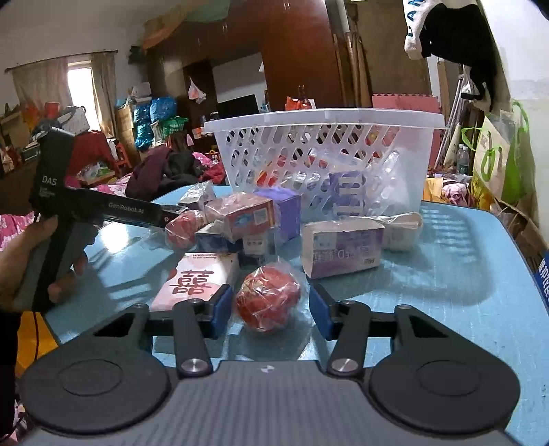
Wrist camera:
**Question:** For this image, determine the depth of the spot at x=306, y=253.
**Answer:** The camera is 20.6 centimetres from the spot at x=306, y=253.

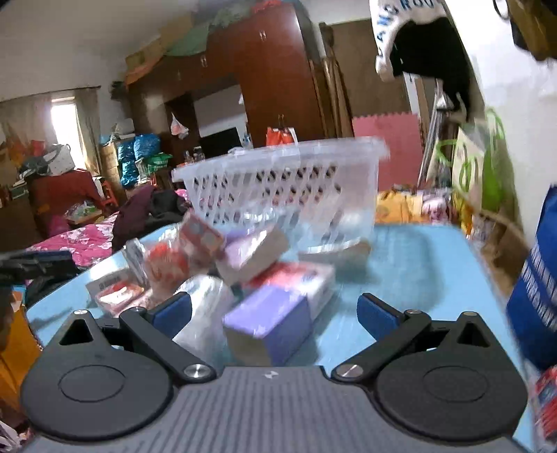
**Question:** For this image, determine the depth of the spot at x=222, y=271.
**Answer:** The camera is 23.3 centimetres from the spot at x=222, y=271.

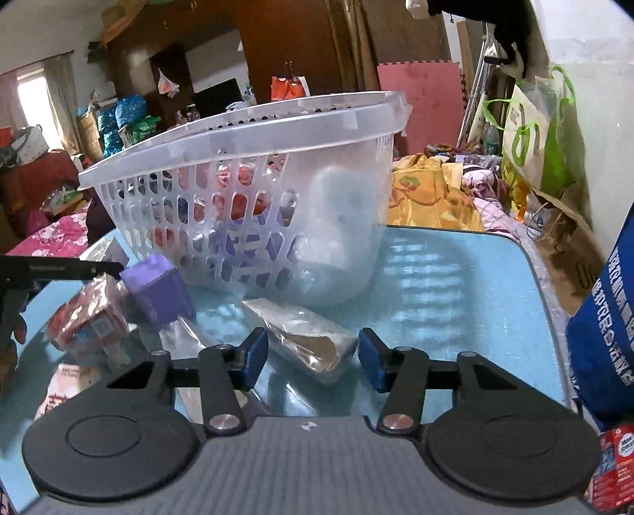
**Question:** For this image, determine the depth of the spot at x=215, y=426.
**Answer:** The camera is 5.4 centimetres from the spot at x=215, y=426.

